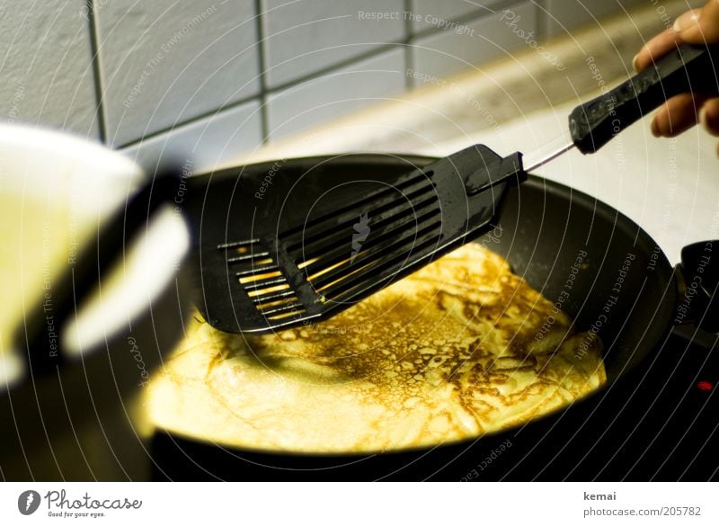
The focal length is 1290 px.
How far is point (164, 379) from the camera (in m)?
0.655
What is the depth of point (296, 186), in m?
0.736
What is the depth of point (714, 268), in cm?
65.1
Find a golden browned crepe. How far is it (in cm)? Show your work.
Position in the image: (385, 366)
Opposite edges: (147, 402), (593, 337)
Size in pixels = sqrt((593 - 147)^2 + (402 - 337)^2) = 451 px
Actual size ≈ 22.9 cm
Distance from the camera = focal length * actual size / size in pixels = 1290 * 22.9 / 451 = 65.5 cm
